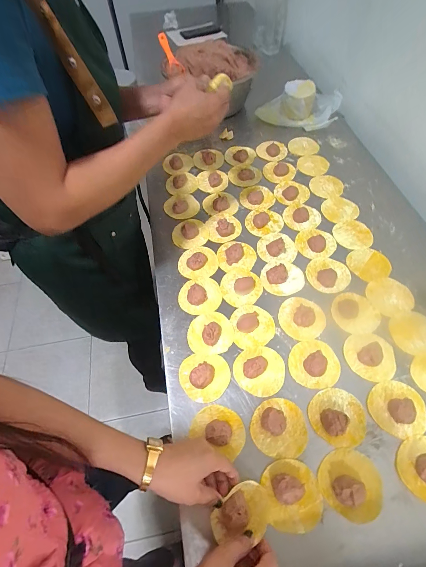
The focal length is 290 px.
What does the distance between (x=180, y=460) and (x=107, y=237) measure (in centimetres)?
41.0

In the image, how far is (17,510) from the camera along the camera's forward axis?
181mm

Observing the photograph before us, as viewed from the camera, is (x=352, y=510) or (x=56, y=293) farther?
(x=56, y=293)

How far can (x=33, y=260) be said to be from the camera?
55.2 centimetres

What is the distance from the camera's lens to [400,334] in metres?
0.489

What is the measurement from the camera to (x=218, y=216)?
0.648 m

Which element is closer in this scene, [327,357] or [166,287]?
[327,357]

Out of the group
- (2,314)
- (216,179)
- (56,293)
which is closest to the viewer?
(56,293)

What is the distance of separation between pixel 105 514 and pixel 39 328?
3.971ft

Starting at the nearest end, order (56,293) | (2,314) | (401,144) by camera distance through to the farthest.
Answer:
(56,293)
(401,144)
(2,314)

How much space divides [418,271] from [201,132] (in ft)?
1.603

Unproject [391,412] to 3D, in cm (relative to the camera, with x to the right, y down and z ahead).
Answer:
(26.7, 19.2, 42.6)

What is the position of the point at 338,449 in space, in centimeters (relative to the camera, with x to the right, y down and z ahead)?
(18.1, 24.0, 41.1)

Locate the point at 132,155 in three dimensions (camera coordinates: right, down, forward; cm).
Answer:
(-11.6, -18.5, 41.1)

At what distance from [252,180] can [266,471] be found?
0.610 meters

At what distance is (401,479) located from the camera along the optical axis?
39.1 cm

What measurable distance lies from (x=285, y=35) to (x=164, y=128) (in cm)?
105.5

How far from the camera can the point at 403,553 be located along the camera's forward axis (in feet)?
1.158

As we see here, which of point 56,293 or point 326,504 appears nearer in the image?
point 326,504

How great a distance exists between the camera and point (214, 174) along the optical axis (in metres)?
0.705

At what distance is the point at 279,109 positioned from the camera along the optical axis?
2.711ft

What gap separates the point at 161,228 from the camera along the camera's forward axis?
649mm

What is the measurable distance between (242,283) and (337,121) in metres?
0.577
